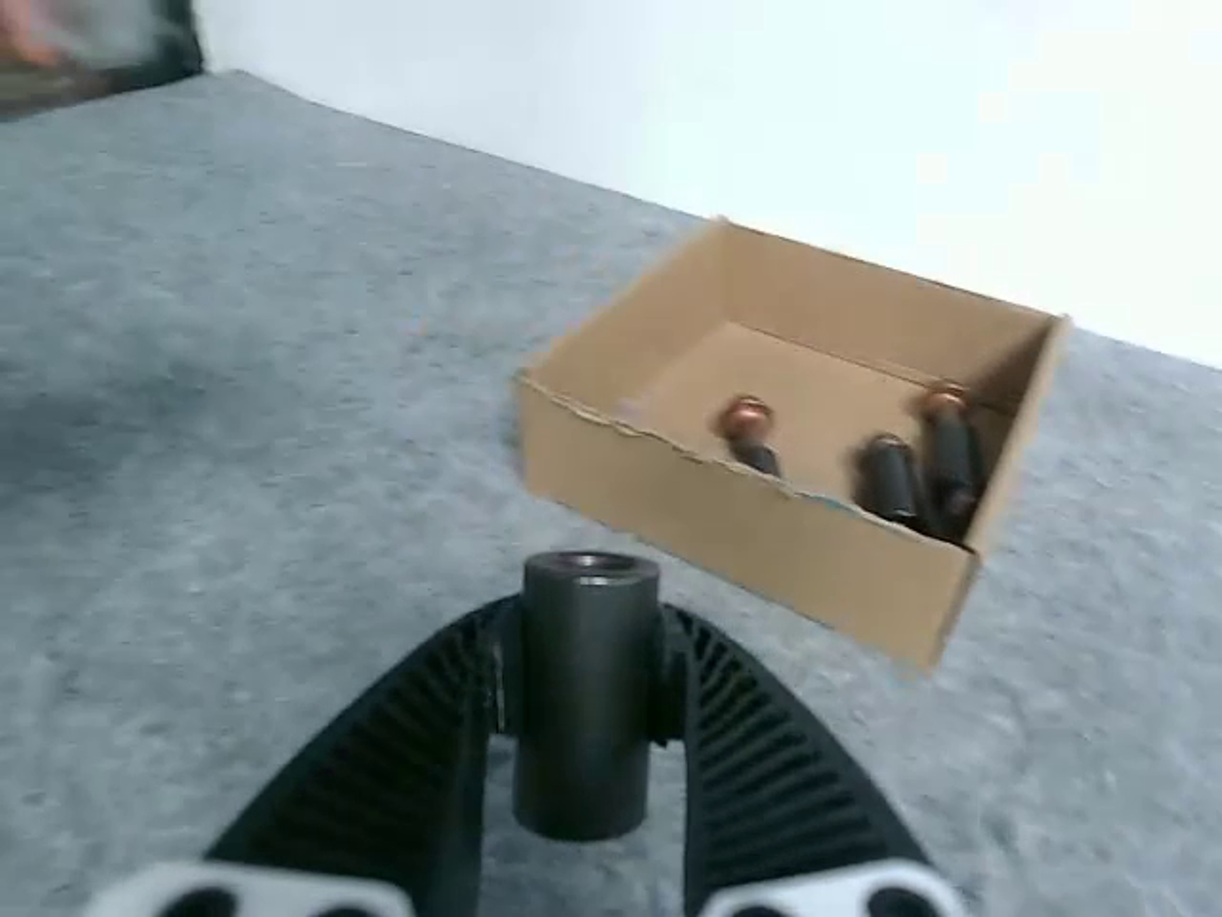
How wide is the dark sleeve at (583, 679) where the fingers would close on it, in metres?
0.023 m
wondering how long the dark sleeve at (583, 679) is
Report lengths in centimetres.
3.9 cm
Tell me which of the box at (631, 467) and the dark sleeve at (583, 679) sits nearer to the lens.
the dark sleeve
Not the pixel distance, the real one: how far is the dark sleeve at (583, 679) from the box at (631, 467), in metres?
0.162 m
